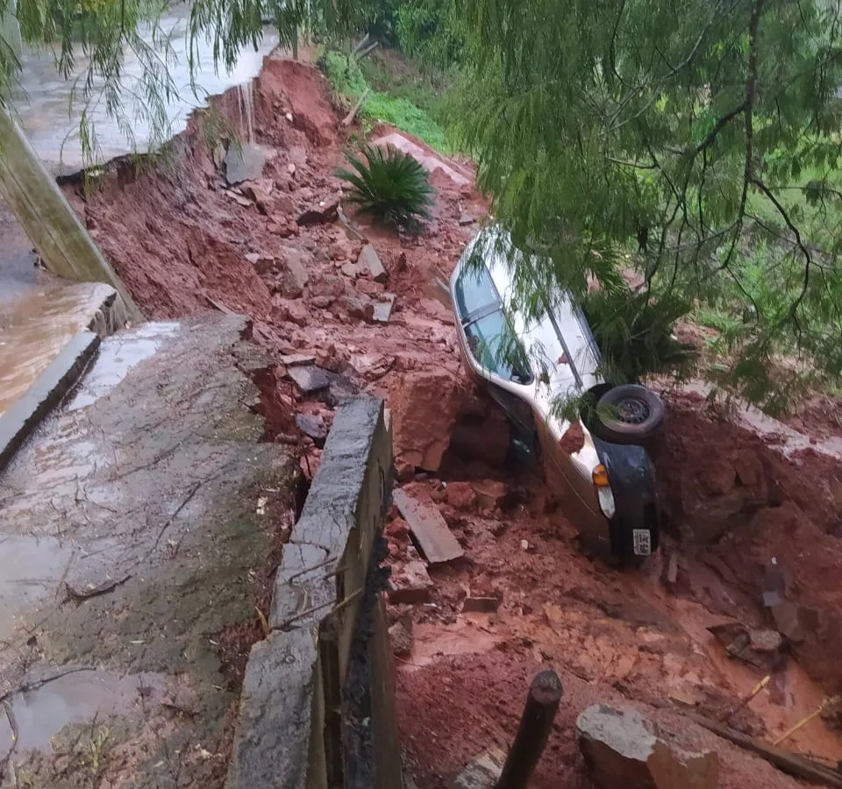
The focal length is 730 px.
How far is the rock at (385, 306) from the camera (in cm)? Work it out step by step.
Opposite edges: (384, 293), (384, 323)
Physical span ~ 30.9 cm
Apparent span = 323 - 293 = 30 px
Distance = focal length * physical span / apparent span = 730 * 30.9 / 30 = 751.9 cm
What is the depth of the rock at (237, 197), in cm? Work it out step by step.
Opposite edges: (226, 190), (250, 206)
Physical span ~ 30.2 cm
Apparent span = sqrt((250 - 226)**2 + (206 - 190)**2) = 29 px
Distance = focal length * physical span / apparent span = 730 * 30.2 / 29 = 760.2 cm
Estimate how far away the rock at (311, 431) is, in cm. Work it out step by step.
Opposite edges: (296, 415), (326, 437)
Physical span ~ 18.9 cm
Apparent span = sqrt((326 - 296)**2 + (437 - 415)**2) = 37 px
Distance = focal length * physical span / apparent span = 730 * 18.9 / 37 = 372.9 cm
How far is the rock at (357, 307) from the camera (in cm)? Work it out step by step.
Opposite edges: (342, 307), (373, 307)
Physical span ~ 31.1 cm
Apparent span = 373 - 342 = 31 px
Distance = focal length * physical span / apparent span = 730 * 31.1 / 31 = 732.4 cm
